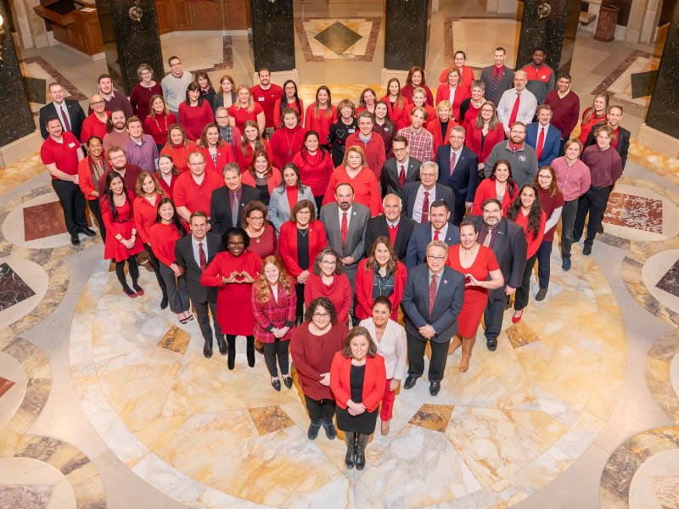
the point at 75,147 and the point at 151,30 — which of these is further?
the point at 151,30

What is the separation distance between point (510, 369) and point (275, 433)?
7.25ft

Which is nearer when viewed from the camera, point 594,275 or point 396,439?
point 396,439

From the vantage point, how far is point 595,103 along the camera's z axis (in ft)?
24.4

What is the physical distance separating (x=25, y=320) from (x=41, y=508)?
96.6 inches

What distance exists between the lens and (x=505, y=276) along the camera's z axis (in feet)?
19.1

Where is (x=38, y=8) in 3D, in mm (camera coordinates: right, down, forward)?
(-6199, -5080, 13648)

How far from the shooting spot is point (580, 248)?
25.2 feet

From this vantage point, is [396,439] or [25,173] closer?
[396,439]

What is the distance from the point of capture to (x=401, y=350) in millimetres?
4852

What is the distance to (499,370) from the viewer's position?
6.04 m

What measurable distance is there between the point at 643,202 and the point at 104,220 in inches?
260

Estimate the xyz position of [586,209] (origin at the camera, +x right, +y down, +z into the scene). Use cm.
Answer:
(275, -50, 736)

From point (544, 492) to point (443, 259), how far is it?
1.91 meters

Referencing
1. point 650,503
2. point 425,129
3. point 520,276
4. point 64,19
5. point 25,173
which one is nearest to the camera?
point 650,503

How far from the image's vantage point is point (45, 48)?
1398cm

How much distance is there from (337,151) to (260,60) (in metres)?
4.38

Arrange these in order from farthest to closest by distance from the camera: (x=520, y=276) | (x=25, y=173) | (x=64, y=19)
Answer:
(x=64, y=19) → (x=25, y=173) → (x=520, y=276)

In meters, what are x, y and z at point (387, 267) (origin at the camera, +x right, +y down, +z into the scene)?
(0.38, 0.10, 5.21)

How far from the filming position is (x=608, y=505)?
4.89 meters

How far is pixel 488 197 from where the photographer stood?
6121 millimetres

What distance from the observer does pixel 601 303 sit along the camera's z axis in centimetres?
684

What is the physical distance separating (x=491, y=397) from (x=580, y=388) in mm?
791
